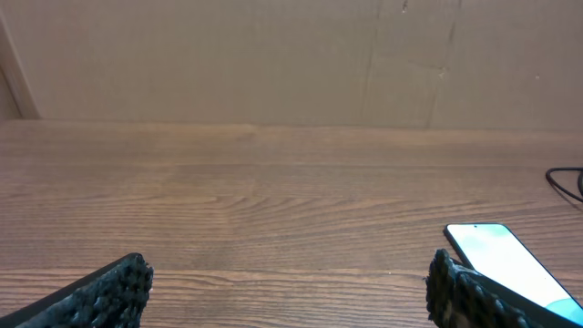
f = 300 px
[request] Would you need to slide right to line up with the phone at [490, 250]?
[reply] yes
[request] how far forward must the claw go to be level with the phone
Answer in m. Tell me briefly.
[reply] About 0.181 m.
